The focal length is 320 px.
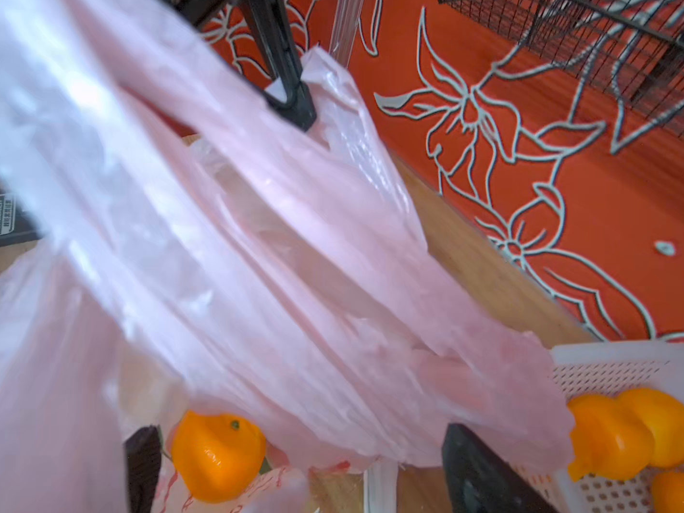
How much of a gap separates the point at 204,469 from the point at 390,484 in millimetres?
185

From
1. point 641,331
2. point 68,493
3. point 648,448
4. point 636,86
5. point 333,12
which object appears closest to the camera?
point 68,493

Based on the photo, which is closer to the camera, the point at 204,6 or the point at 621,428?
the point at 204,6

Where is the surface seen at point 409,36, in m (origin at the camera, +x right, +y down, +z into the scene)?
(0.118, -0.371, 0.608)

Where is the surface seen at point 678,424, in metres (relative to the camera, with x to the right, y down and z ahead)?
(0.345, 0.163, 0.381)

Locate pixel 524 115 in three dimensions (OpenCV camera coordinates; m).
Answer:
(0.268, -0.196, 0.522)

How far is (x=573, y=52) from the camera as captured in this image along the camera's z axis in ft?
1.464

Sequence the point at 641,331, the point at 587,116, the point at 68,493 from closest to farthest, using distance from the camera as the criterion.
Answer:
the point at 68,493
the point at 587,116
the point at 641,331

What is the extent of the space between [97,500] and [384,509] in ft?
1.075

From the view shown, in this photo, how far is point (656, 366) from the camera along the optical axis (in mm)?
413

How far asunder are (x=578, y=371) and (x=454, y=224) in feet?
0.929

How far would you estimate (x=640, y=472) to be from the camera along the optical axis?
1.213 ft

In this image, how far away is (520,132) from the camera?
0.534 meters

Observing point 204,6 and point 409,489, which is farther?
point 409,489

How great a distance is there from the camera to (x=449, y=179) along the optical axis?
25.48 inches

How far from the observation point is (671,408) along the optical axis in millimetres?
385

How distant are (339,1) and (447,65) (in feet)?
0.858

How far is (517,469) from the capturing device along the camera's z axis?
302mm

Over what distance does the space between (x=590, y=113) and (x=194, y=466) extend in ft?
1.990

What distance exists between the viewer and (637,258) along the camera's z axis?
0.485 meters

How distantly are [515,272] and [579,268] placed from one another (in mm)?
82

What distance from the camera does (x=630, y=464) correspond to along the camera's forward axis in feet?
1.179
